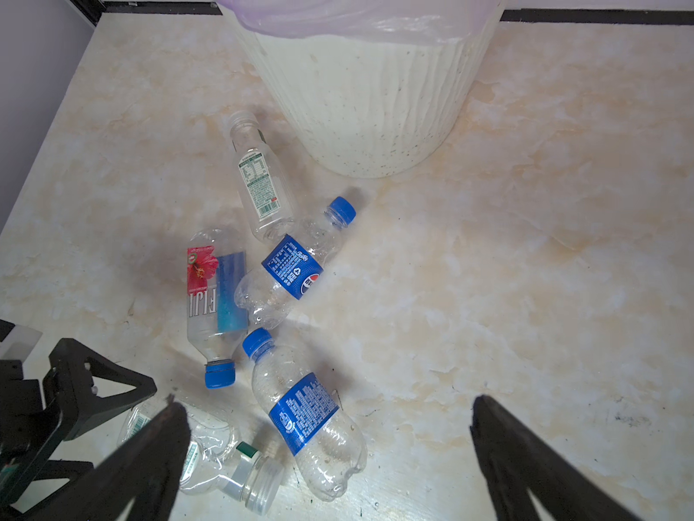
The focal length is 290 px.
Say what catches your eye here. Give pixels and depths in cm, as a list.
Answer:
- red-and-blue label (212,292): 30.7 cm
- white-and-green label (263,190): 31.4 cm
- blue cap (256,341): 30.6 cm

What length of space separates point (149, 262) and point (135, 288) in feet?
0.124

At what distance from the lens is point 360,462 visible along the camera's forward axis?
265 millimetres

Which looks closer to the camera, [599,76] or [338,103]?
[338,103]

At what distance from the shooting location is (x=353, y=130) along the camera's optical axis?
0.857 ft

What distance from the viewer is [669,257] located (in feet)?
1.001

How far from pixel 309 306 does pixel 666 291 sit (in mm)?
352

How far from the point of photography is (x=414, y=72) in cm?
20.0

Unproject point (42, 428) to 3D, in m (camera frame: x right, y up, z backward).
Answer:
(-0.190, -0.098, -0.174)

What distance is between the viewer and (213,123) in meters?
0.412

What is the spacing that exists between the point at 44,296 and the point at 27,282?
43 mm

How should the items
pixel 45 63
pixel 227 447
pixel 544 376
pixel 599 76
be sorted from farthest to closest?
1. pixel 45 63
2. pixel 599 76
3. pixel 227 447
4. pixel 544 376

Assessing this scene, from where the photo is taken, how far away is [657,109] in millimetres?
333

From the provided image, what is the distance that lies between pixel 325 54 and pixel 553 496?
0.209m

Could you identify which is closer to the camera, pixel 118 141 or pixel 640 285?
pixel 640 285

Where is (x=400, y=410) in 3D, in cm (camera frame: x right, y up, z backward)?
(5.3, -14.3, -31.0)

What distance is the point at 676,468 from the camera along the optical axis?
27.4 cm

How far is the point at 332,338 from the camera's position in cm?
33.2
